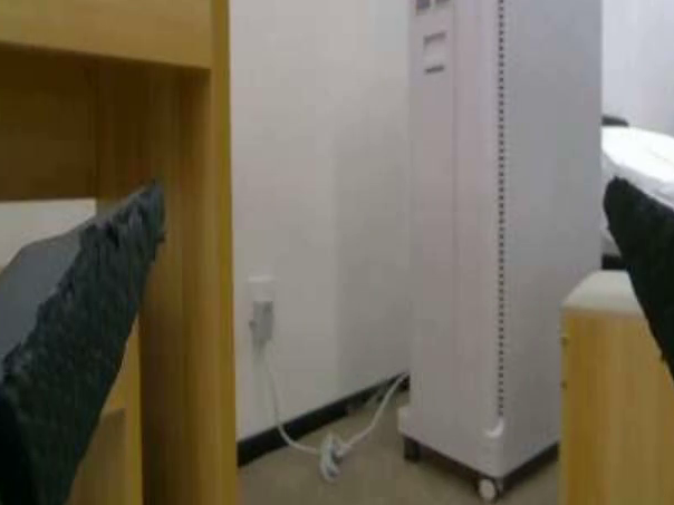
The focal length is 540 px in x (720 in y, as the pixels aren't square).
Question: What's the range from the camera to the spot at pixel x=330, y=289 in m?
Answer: Relative to the camera, the spot at pixel x=330, y=289 sits at a depth of 1.80 meters.

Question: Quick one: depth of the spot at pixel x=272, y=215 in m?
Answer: From the viewpoint of this photo, the spot at pixel x=272, y=215 is 1.62 meters away.

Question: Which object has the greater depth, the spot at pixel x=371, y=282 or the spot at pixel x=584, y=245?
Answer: Checking the spot at pixel x=371, y=282 against the spot at pixel x=584, y=245, the farther from the camera turns out to be the spot at pixel x=371, y=282.

